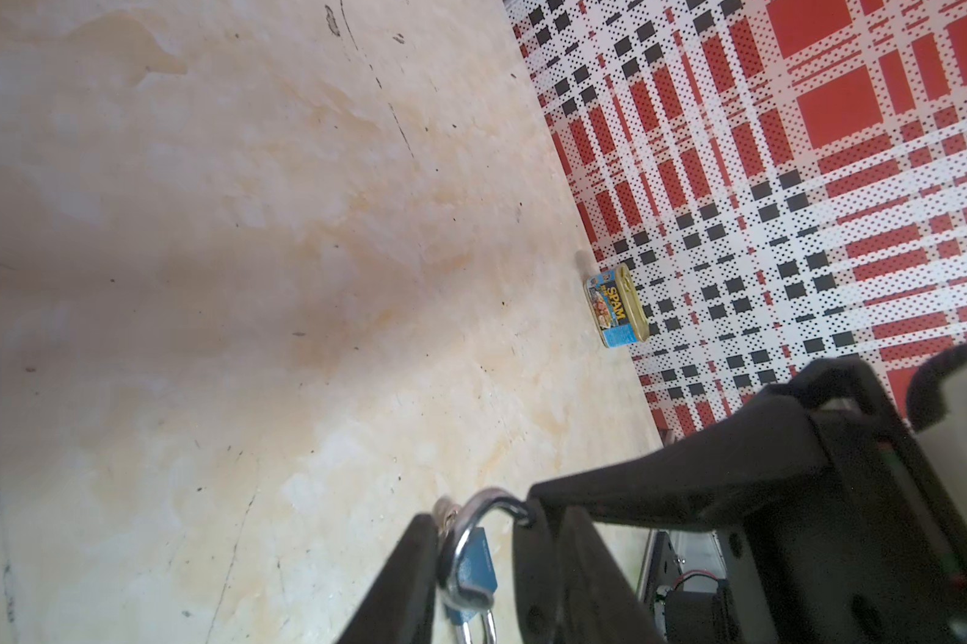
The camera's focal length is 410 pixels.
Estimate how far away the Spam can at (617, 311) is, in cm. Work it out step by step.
Real span ≈ 9.5 cm
Edge pixels: (603, 272), (629, 344)
Span in pixels = sqrt((629 - 603)^2 + (344 - 272)^2) = 77 px
Distance = focal length * real span / span in pixels = 410 * 9.5 / 77 = 50.6 cm
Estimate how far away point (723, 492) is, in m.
0.107
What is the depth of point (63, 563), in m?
0.129
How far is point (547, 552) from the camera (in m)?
0.109
